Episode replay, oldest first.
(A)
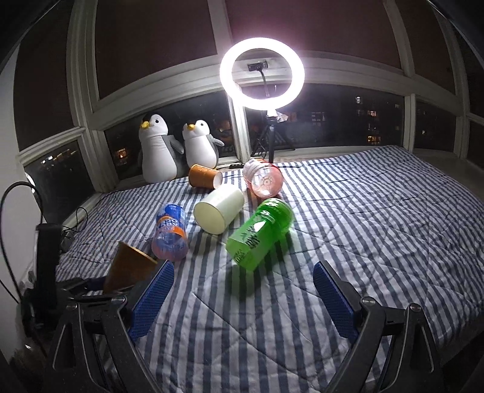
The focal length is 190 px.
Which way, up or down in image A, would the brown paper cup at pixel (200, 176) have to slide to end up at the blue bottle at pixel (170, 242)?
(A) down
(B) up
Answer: (A)
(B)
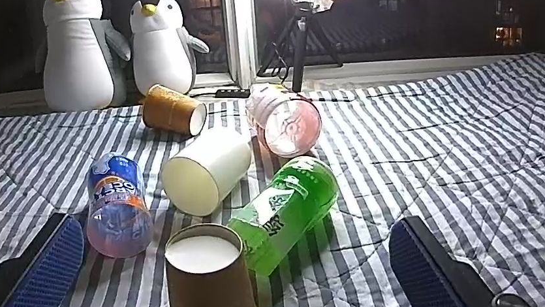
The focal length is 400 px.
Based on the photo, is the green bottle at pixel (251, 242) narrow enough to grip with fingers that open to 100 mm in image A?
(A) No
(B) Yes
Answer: (B)
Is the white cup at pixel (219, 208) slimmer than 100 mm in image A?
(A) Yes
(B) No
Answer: (A)
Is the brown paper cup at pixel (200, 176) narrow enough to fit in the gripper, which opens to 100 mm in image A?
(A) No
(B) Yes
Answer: (B)
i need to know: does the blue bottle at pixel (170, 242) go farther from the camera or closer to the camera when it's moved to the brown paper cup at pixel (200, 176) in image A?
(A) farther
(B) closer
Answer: (A)
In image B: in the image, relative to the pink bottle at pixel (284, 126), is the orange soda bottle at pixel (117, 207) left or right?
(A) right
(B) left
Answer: (B)
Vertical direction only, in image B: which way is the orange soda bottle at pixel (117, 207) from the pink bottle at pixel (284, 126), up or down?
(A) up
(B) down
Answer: (B)
